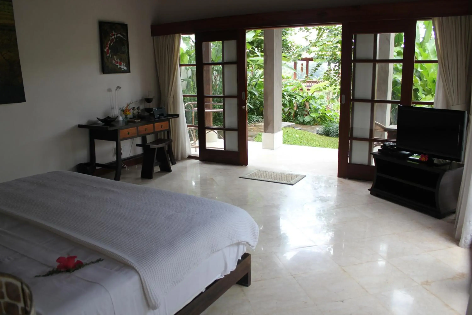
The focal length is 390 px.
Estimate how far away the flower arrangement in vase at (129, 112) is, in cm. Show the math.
Edges: (119, 110), (136, 101)
Actual size ≈ 26.0 cm
Size in pixels = √((136 − 119)² + (110 − 101)²) = 19 px
Distance from the camera = focal length × actual size / size in pixels = 390 × 26.0 / 19 = 533.7 cm
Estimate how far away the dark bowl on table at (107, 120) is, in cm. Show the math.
Edges: (96, 118), (117, 118)
Actual size ≈ 26.8 cm
Size in pixels = 117 − 96 = 21 px
Distance from the camera = focal length × actual size / size in pixels = 390 × 26.8 / 21 = 497.7 cm
